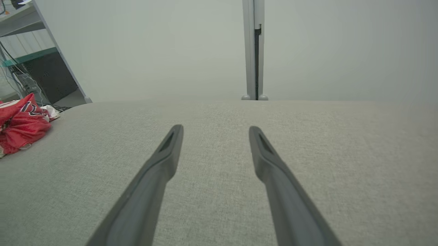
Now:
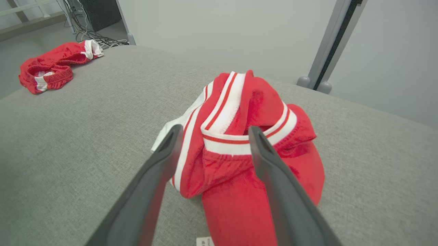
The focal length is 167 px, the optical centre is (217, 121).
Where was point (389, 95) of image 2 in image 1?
[310, 91]
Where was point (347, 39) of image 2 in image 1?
[263, 59]
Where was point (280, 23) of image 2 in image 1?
[212, 60]
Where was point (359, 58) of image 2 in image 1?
[277, 70]
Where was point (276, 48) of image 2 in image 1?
[215, 79]
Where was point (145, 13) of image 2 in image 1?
[98, 75]
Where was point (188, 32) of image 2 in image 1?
[140, 83]
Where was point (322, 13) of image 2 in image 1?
[238, 45]
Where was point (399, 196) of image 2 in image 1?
[305, 147]
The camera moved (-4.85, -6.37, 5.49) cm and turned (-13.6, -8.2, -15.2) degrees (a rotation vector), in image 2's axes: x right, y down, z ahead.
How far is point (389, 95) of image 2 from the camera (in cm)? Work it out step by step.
In image 1: (310, 91)
Lens distortion: too large to triangulate
Estimated depth ≈ 46.7 cm
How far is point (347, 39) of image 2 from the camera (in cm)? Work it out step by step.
In image 1: (263, 59)
Lens distortion: too large to triangulate
Estimated depth ≈ 45.1 cm
